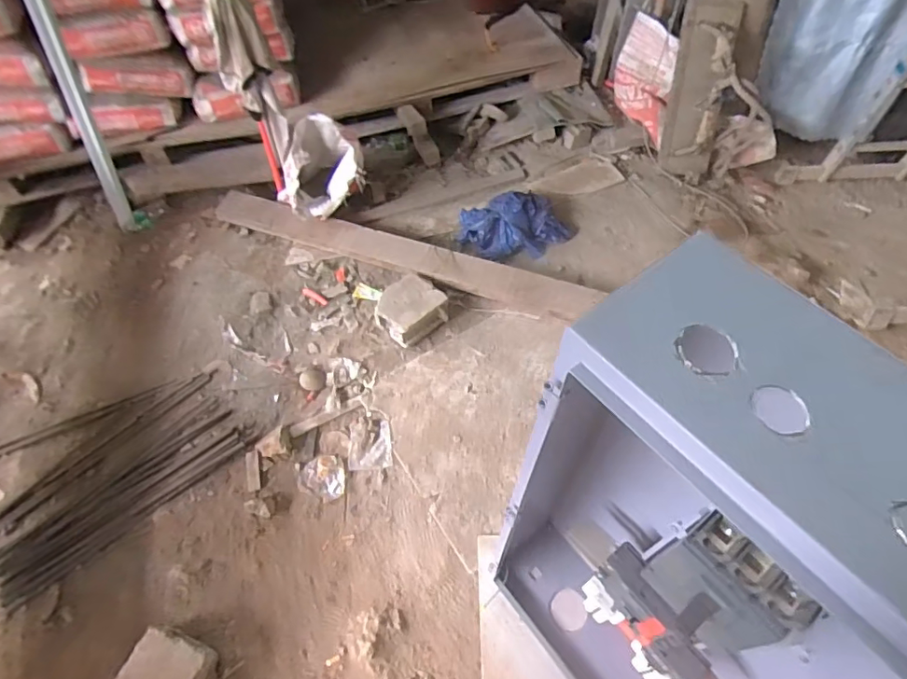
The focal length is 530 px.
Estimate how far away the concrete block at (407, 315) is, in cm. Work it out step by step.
Edge pixels: (388, 334), (443, 292)
Real size ≈ 22.9 cm
Size in the image = √((443 − 388)² + (334 − 292)²) = 69 px
Depth = focal length × real size / size in the image = 530 × 22.9 / 69 = 175.9 cm
